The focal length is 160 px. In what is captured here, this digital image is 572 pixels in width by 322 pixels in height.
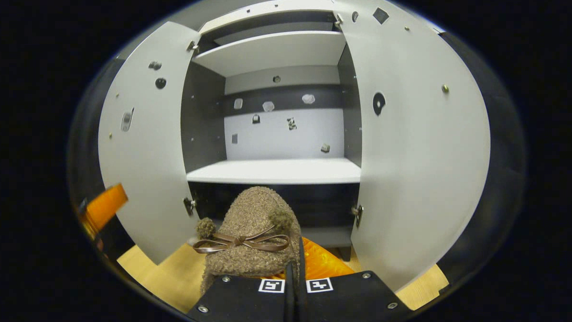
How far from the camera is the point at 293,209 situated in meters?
0.525

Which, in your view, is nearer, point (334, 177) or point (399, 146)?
point (399, 146)

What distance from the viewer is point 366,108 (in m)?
0.247

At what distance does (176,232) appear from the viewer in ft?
0.984

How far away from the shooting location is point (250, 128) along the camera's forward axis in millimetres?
623

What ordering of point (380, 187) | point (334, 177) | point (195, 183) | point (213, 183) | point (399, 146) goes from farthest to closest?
point (213, 183)
point (195, 183)
point (334, 177)
point (380, 187)
point (399, 146)

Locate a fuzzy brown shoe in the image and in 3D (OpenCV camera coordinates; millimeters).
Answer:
(254, 230), at (-30, 72, 124)

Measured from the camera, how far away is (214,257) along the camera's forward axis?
89 mm

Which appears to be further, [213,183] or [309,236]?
[213,183]

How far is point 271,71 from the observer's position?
1.804 feet

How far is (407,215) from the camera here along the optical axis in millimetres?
123

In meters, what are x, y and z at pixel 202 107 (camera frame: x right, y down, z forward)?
(-0.304, -0.223, 0.464)

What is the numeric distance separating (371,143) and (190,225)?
537mm

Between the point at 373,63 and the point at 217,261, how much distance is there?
0.347 meters

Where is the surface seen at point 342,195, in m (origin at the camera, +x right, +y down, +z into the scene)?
(0.235, 0.163, 0.582)

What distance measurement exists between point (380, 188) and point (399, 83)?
18.0cm

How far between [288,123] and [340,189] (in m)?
0.372

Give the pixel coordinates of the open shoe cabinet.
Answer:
[277,169]

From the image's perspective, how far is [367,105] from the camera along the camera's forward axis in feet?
0.779
